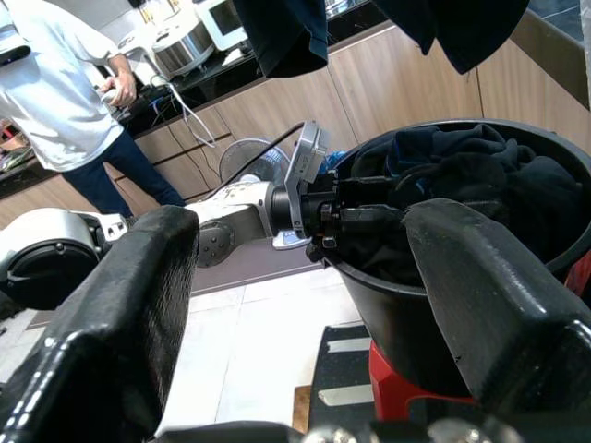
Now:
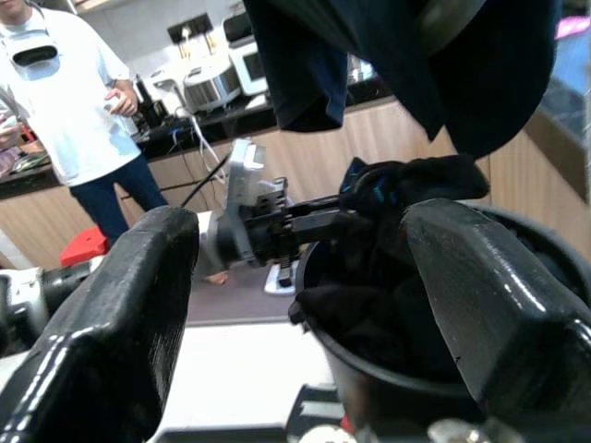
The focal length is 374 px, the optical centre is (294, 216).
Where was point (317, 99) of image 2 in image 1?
[298, 37]
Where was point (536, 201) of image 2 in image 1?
[530, 112]
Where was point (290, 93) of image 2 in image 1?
[270, 36]
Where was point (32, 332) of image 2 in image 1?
hidden
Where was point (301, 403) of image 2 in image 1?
[326, 343]
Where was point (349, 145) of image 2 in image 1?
[334, 86]
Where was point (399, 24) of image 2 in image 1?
out of view
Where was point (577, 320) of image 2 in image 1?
on the gripper
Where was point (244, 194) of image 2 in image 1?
moved
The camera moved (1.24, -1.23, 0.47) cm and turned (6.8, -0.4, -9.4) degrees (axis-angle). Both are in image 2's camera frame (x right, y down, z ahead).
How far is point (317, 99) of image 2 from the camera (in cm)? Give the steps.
Match in image 1: (298, 37)
Lens distortion: small
Without the rotation = (298, 37) rotated by (-6.8, 0.4, 9.4) degrees = (325, 92)
Shift in x = 325 - 317 = 8 px, too small to triangulate
Estimated depth: about 54.5 cm
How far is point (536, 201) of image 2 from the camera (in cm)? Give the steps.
Match in image 1: (530, 112)
Lens distortion: small
Without the rotation = (530, 112) rotated by (-6.8, 0.4, 9.4) degrees = (539, 197)
Shift in y = 197 - 201 = -4 px, too small to triangulate
Estimated depth: about 90.3 cm
